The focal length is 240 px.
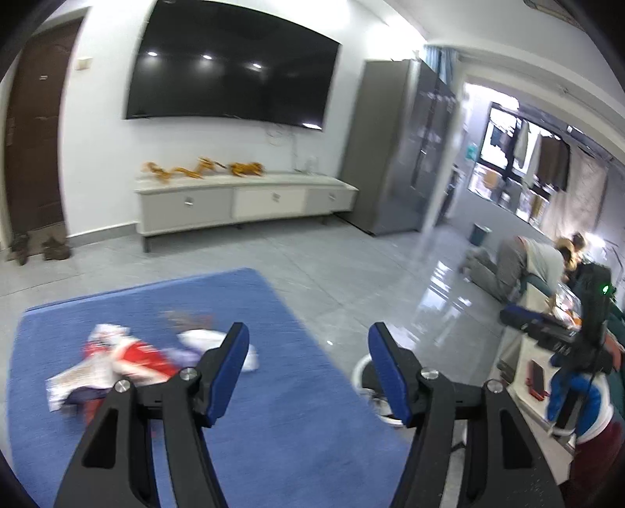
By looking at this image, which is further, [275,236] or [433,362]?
[275,236]

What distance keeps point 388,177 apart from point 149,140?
185.8cm

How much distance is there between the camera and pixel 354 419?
0.287 meters

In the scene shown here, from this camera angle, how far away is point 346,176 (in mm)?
2229

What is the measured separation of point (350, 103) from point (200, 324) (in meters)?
2.335

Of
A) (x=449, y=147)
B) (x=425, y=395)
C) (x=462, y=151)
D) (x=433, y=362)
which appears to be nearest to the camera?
(x=425, y=395)

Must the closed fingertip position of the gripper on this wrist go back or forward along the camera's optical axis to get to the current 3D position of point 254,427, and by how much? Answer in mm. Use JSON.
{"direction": "forward", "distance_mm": 121}

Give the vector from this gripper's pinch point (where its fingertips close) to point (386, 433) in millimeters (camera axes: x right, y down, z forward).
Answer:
(112, 212, 140)

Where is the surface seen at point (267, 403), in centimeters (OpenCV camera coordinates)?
(-5.8, 19.3, 28.8)

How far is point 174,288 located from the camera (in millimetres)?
430

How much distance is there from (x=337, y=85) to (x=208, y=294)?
2.140m

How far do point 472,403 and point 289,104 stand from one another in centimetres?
193.9

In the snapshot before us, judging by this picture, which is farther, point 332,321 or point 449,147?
point 449,147

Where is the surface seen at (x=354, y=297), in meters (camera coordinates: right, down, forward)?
(0.255, 0.196, 1.326)

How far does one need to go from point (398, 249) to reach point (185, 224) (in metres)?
1.753

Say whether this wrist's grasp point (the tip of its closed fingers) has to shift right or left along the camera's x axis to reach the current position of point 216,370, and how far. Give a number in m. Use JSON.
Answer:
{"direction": "left", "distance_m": 0.035}

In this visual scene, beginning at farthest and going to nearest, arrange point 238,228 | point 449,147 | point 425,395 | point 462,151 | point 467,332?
point 462,151 > point 449,147 > point 238,228 > point 467,332 > point 425,395

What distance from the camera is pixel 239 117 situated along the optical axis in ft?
4.537

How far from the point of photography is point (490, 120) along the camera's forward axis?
2513 mm

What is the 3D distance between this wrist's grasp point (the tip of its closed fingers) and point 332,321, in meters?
1.031

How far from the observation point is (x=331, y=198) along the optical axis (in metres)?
2.027

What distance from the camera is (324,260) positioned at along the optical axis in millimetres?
1617

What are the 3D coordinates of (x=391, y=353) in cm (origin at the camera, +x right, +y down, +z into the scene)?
(3.5, 3.8, 9.3)

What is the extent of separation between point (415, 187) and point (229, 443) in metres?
2.510

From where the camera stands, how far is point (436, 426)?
0.052 metres

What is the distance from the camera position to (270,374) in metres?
0.329

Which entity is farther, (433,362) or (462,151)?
(462,151)
